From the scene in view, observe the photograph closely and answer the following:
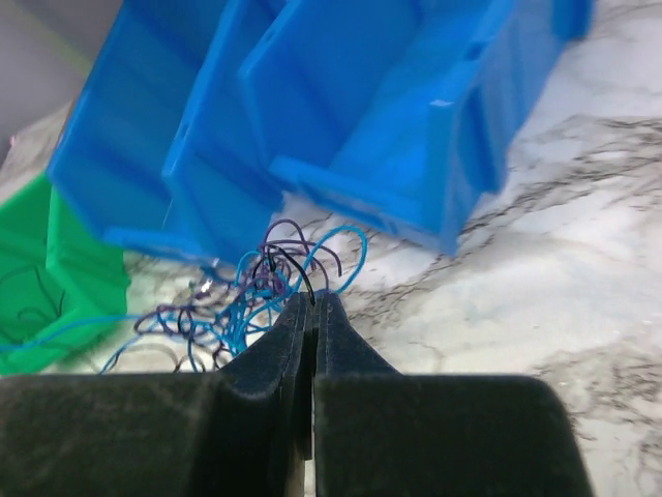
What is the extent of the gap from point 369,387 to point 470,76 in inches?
6.91

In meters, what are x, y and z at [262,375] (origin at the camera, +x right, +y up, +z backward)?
(-0.013, -0.023, -0.076)

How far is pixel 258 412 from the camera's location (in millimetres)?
44

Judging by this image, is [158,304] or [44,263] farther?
[44,263]

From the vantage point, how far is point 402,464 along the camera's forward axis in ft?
0.10

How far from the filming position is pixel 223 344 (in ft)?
1.02

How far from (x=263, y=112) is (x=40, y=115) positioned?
2.124 feet

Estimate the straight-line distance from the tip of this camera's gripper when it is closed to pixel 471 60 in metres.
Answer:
0.13

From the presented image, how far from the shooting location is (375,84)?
346mm

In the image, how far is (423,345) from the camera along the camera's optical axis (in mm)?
247

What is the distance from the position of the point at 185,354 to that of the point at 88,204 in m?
0.15

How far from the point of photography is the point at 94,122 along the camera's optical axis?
13.07 inches

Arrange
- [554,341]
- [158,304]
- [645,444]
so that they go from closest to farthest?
[645,444], [554,341], [158,304]

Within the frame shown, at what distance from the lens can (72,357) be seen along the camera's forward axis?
0.39m

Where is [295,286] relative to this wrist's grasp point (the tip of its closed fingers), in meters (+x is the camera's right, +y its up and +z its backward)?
(-0.023, -0.007, -0.157)

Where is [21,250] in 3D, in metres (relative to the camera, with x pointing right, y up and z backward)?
(-0.335, 0.001, -0.430)

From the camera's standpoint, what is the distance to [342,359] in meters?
0.09

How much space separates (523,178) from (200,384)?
27.3 centimetres

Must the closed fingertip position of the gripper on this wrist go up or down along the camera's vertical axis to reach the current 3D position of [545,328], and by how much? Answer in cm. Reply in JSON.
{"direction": "down", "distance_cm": 2.3}

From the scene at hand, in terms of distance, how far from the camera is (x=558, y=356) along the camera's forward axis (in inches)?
8.41

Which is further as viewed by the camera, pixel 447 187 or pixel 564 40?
pixel 564 40

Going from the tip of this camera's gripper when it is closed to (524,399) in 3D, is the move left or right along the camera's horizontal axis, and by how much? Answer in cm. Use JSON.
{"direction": "right", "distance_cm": 2.2}

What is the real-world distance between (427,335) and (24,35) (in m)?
0.70

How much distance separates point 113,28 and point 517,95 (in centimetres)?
33.1

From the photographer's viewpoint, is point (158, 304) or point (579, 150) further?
point (158, 304)

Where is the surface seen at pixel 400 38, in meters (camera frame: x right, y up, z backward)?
(0.058, 0.183, -0.349)

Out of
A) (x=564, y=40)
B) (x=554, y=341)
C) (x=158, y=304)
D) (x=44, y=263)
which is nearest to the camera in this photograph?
(x=554, y=341)
